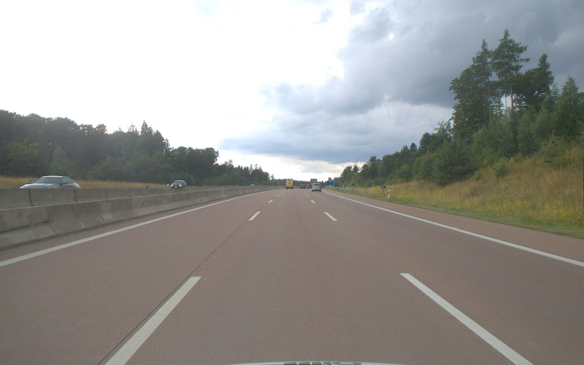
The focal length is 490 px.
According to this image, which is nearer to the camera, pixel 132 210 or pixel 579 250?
pixel 579 250

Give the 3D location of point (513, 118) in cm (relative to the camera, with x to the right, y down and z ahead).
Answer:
(2449, -658, 5540)

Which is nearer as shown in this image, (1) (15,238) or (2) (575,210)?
(1) (15,238)

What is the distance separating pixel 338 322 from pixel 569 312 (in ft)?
9.66

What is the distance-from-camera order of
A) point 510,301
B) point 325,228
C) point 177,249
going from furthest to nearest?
point 325,228 → point 177,249 → point 510,301

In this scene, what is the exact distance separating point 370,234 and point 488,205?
1733 cm

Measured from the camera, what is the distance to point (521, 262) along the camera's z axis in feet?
32.1

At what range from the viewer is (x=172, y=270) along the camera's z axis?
329 inches

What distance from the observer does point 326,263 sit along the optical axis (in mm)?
9388

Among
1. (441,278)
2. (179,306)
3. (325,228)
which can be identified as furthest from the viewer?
(325,228)

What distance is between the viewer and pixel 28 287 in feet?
23.0

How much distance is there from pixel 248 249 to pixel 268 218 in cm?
978

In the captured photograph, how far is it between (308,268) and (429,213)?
59.2 feet

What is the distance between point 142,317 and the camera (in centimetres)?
552

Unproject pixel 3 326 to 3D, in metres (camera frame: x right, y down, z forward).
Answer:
(-3.10, 1.48, 5.19)

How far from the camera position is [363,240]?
13.3 metres

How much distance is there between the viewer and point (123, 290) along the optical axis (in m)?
6.88

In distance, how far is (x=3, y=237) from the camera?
1066 centimetres

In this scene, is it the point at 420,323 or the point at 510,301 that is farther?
the point at 510,301

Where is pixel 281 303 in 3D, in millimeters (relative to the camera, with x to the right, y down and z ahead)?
(-195, 1497, 6206)

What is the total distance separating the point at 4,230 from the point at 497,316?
10158 millimetres

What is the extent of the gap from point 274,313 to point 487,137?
58.7 metres

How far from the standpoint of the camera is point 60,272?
820 centimetres
